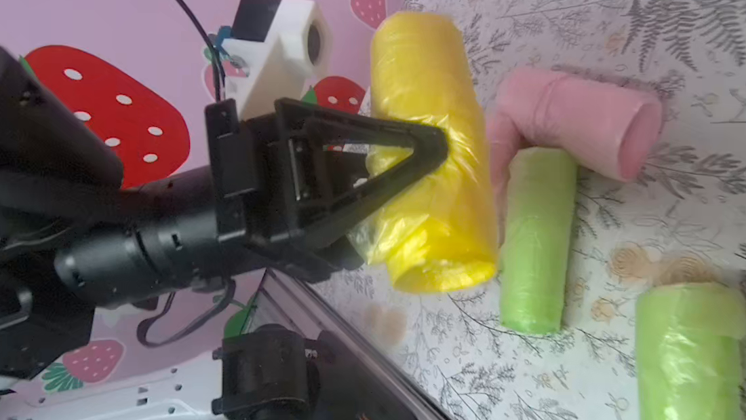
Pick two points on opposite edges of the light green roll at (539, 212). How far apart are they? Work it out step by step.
Actual size ≈ 13.8 cm
Edges: (528, 333), (546, 148)
Apparent size = sqrt((546 - 528)^2 + (333 - 148)^2) = 186 px
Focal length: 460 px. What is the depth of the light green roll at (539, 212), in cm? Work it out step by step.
Depth = focal length * actual size / apparent size = 460 * 13.8 / 186 = 34.1 cm
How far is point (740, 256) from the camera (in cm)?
29.5
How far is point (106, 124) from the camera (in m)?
0.543
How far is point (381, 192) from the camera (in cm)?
20.3
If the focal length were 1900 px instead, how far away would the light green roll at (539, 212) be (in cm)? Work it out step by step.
Depth = focal length * actual size / apparent size = 1900 * 13.8 / 186 = 141.0 cm
